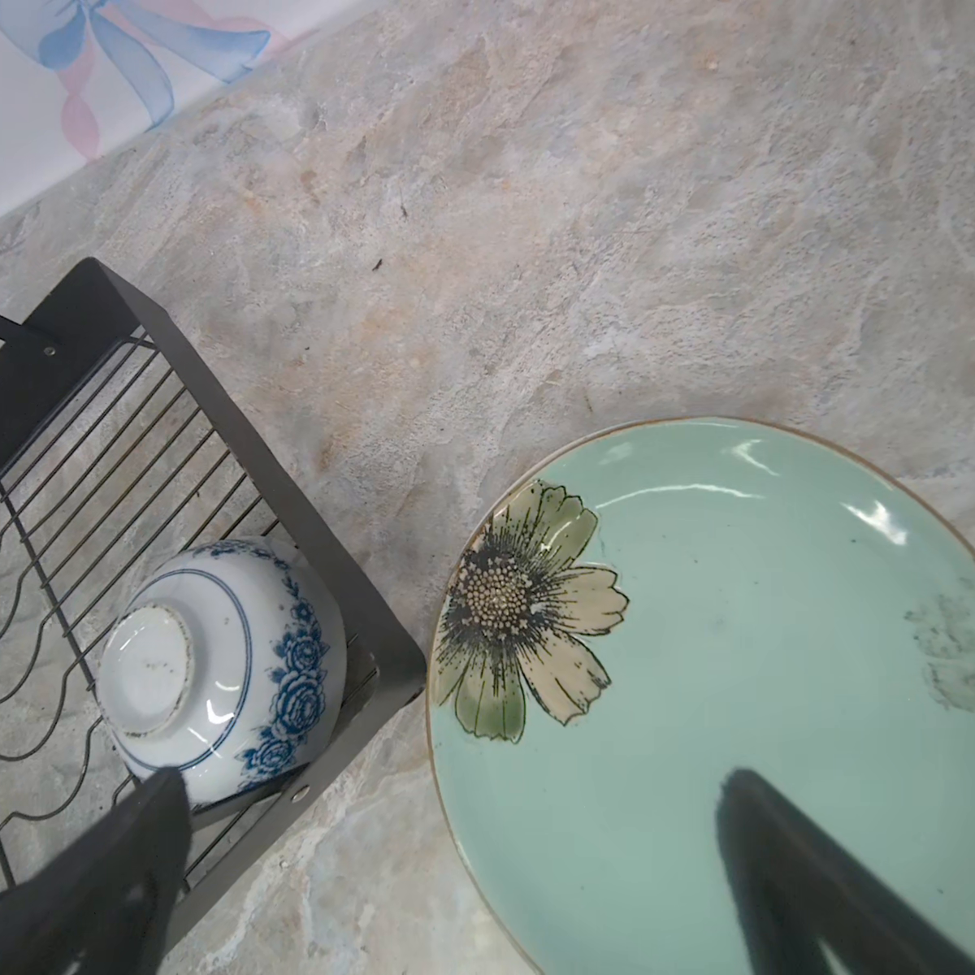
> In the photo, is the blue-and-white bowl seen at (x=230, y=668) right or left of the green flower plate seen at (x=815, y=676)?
left
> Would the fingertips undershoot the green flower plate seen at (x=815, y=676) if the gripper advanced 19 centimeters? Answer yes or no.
No
